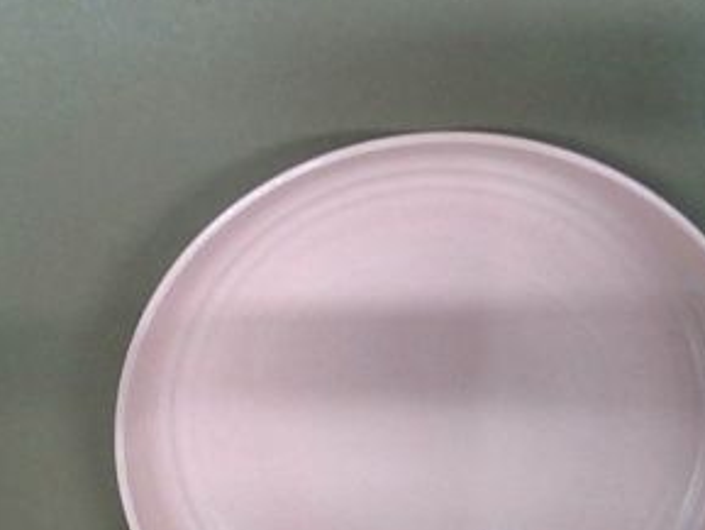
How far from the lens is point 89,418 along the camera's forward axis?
1.024 feet

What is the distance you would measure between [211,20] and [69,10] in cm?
4.3

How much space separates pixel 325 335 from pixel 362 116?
0.070 m

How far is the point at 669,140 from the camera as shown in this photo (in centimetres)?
29.2

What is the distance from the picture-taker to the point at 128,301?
301 millimetres

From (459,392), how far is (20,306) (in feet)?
0.475

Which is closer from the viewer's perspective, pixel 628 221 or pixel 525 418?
pixel 628 221

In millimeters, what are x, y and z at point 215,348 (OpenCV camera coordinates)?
(-44, 26, 298)

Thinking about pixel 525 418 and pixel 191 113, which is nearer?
pixel 191 113

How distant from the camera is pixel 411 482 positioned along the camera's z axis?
317 mm

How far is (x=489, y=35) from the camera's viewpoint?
0.925 feet

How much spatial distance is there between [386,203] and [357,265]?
2.2cm

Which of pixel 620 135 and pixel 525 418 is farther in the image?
pixel 525 418

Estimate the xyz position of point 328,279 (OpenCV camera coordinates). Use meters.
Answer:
(-0.008, 0.004, 0.297)

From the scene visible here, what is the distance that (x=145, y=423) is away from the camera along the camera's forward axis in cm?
29.5

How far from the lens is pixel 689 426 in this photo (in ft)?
1.021

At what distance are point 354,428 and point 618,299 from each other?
9.2 cm

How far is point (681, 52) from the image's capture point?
0.285 meters

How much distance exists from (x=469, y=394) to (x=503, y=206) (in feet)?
0.205

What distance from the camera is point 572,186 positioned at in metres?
0.285

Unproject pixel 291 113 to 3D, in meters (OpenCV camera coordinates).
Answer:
(-0.019, -0.046, 0.287)
